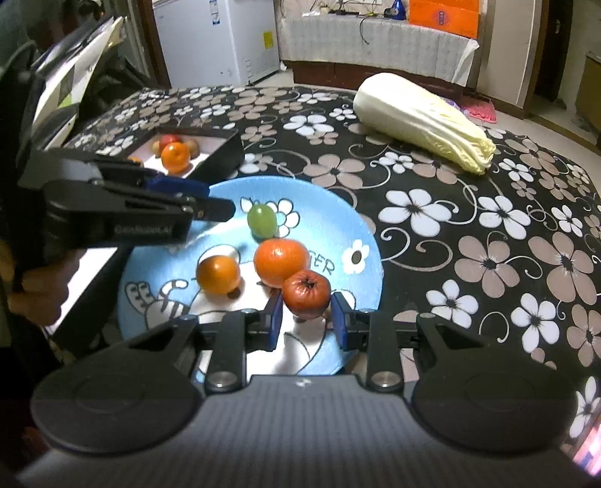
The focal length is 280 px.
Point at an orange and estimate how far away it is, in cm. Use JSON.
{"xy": [278, 258], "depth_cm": 18.6}
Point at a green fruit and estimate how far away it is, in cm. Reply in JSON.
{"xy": [261, 219], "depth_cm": 23.4}
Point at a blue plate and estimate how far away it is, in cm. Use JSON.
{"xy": [159, 288], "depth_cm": 21.0}
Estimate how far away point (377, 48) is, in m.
1.35
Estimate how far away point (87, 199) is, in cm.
10.3
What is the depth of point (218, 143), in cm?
34.1
